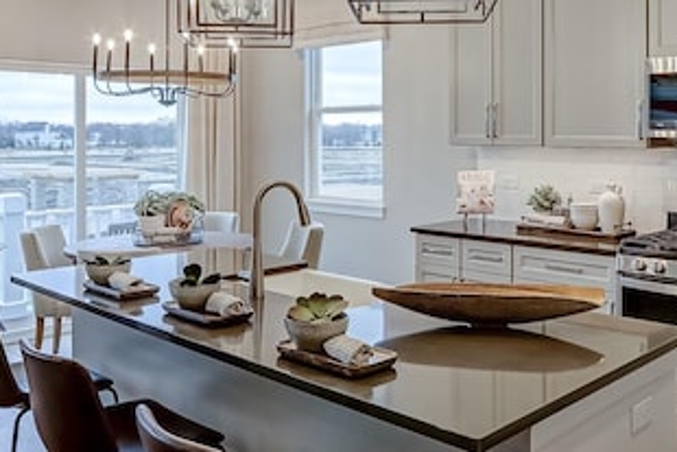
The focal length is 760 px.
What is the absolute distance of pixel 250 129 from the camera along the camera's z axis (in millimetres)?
6933

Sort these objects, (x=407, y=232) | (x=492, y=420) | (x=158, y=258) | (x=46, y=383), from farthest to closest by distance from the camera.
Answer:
(x=407, y=232), (x=158, y=258), (x=46, y=383), (x=492, y=420)

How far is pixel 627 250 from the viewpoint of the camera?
366 cm

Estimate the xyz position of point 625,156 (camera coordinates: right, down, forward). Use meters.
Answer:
(1.67, -0.40, 4.28)

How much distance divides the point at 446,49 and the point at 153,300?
10.1 ft

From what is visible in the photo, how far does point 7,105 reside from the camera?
5822 mm

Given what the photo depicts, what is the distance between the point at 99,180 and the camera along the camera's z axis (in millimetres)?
6348

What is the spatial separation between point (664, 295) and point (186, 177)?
4.30 meters

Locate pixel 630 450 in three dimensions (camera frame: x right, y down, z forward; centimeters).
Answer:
(78, 60, 204)

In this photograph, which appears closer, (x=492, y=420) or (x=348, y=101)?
(x=492, y=420)

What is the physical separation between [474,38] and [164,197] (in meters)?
2.23

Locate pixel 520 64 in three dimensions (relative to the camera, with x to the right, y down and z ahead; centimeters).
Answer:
(109, -96, 441)

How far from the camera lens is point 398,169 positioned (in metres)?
5.55

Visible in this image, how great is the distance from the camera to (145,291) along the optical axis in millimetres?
2771

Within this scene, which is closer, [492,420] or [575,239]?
[492,420]

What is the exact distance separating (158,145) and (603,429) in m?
5.34

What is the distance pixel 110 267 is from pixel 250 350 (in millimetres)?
1014

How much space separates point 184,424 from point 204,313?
1.10 ft

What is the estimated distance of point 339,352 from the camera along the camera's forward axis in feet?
6.17

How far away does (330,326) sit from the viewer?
196 cm

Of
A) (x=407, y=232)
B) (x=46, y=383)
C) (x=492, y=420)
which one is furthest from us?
(x=407, y=232)

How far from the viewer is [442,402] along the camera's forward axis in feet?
5.42

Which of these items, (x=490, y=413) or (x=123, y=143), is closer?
(x=490, y=413)
